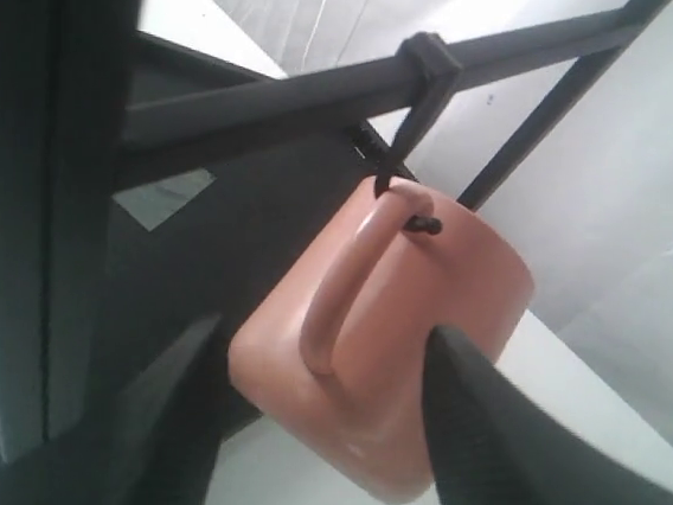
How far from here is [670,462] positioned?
0.509 meters

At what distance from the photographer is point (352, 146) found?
34.7 cm

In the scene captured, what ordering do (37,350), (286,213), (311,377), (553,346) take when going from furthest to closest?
(553,346), (286,213), (311,377), (37,350)

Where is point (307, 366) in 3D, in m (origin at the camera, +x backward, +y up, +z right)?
(-0.181, -0.035, -0.009)

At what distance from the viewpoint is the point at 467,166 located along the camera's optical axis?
0.638 m

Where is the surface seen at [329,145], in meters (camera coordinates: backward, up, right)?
(-0.342, 0.064, -0.004)

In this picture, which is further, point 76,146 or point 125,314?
point 125,314

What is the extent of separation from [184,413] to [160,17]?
0.624 metres

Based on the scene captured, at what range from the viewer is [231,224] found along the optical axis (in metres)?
0.287

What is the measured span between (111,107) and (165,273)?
0.182m

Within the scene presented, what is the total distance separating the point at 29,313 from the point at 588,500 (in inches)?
4.09

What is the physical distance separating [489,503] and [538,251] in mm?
583

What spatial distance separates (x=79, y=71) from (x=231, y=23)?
2.071ft

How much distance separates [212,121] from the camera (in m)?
0.106

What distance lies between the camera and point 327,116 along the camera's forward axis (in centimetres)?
12.6

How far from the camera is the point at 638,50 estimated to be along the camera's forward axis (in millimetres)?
476

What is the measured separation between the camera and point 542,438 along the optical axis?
3.23 inches

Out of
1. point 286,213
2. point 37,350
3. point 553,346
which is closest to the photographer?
point 37,350

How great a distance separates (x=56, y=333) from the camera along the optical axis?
0.427ft

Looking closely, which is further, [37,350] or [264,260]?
[264,260]

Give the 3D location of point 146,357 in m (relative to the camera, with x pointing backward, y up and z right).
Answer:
(-0.233, -0.041, -0.075)

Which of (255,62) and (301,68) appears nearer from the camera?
(255,62)

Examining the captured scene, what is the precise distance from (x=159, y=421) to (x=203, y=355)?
2.1cm
